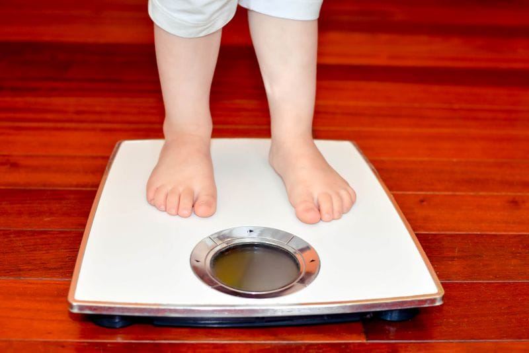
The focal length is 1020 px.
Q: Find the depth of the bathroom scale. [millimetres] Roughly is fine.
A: approximately 894 millimetres
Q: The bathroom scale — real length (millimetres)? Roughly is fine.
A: approximately 295 millimetres
